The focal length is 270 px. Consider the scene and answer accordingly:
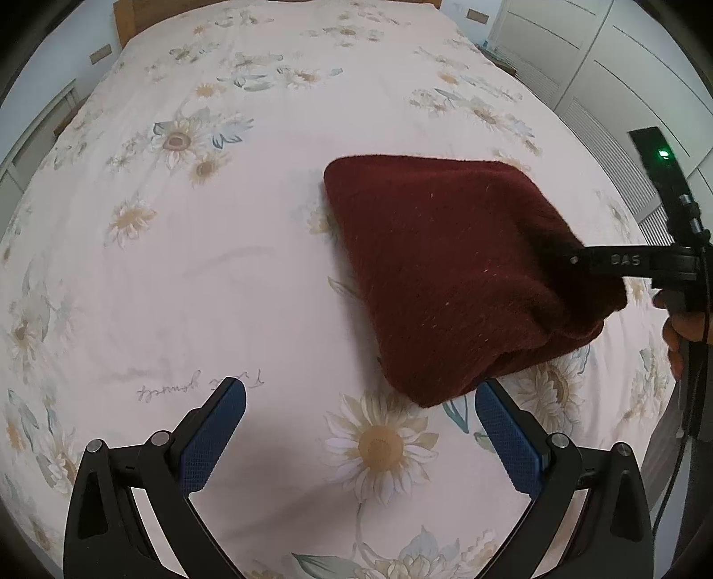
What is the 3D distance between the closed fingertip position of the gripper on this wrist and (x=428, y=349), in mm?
58

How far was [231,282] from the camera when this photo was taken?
0.772ft

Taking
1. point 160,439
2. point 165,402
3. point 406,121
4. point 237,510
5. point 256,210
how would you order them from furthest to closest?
point 406,121, point 256,210, point 165,402, point 237,510, point 160,439

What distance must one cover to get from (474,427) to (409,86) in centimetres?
58.6

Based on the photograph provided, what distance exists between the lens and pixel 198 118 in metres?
0.325

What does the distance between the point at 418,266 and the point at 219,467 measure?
228mm

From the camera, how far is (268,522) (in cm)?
16.2

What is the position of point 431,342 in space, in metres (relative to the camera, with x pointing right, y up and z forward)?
(0.046, -0.028, 0.168)

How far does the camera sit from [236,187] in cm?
27.3

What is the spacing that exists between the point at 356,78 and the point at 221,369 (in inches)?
21.81

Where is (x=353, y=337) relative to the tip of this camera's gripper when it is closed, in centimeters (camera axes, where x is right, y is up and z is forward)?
(-0.5, 0.1, 9.9)

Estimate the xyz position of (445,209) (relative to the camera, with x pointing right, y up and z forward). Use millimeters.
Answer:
(70, 72, 208)

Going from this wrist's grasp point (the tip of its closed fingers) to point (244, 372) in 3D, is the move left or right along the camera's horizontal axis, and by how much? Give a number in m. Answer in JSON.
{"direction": "left", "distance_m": 0.096}

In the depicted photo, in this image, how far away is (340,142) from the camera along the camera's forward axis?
12.57 inches

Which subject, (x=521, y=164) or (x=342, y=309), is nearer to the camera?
(x=342, y=309)

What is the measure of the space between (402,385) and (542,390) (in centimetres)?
18.0

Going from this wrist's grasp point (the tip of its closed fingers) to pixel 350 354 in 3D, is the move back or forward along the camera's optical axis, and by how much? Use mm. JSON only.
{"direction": "forward", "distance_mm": 94}

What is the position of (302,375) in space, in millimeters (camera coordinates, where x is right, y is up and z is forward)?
(-46, -63, 214)

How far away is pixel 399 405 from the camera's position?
21.4 cm

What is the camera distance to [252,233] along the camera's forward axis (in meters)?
0.255

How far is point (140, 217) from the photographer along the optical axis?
244 millimetres

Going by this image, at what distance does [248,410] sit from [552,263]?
277 millimetres

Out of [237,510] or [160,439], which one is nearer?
[160,439]

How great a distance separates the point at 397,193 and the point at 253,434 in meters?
0.234

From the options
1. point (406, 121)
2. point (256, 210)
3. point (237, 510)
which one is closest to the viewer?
point (237, 510)

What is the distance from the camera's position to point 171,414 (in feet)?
0.605

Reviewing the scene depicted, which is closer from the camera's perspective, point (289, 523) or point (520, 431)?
point (520, 431)
